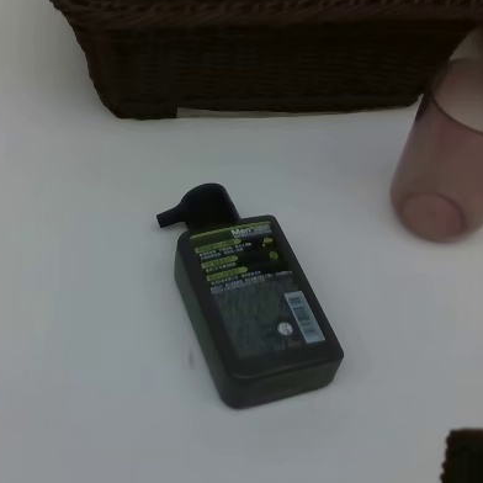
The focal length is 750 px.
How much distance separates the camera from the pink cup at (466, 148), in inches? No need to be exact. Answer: Around 16 in
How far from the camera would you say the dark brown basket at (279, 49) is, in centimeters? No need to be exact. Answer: Around 48 cm
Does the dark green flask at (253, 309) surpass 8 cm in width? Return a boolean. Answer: False
